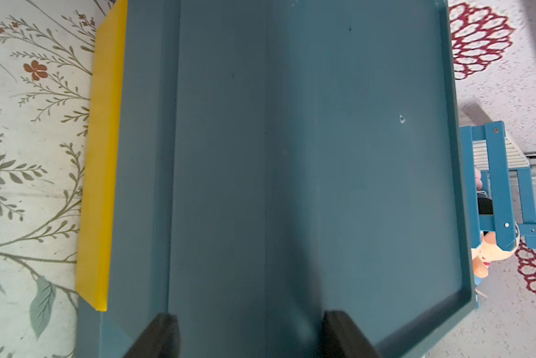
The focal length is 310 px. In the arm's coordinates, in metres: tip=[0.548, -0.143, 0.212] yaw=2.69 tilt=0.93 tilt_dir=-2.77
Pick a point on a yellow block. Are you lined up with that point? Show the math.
Yellow block: pixel (100, 249)
Where the gripper would land if lowered straight down: (257, 327)
Gap right in the picture ~ -0.008 m
Gap up in the picture ~ 0.010 m
Picture right, in the arm's axes = (cos(yaw), sin(yaw)) = (cos(2.69), sin(2.69)) = (-0.900, 0.436)
Picture up, in the arm's axes = (-sin(yaw), cos(yaw)) = (-0.436, -0.900)
Move = gap right * picture right + gap up * picture up = -0.008 * (-0.900, 0.436) + 0.010 * (-0.436, -0.900) = (0.003, -0.012) m
Target = tip + move = (0.548, -0.143) + (0.003, -0.012) = (0.551, -0.155) m
Length of the move = sqrt(0.003**2 + (-0.012)**2) = 0.012 m
Lined up (within 0.02 m)? 0.012 < 0.02, so yes
